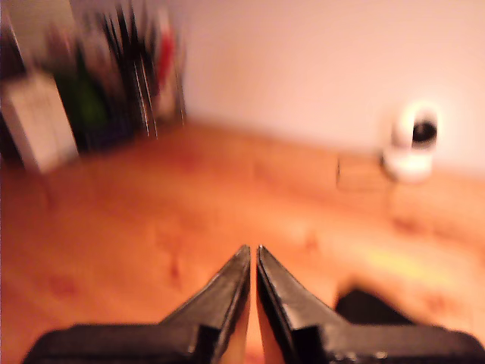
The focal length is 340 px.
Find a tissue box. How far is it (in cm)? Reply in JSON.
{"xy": [32, 109], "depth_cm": 66.3}
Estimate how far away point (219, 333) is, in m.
0.072
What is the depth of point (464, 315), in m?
0.387
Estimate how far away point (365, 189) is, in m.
0.615
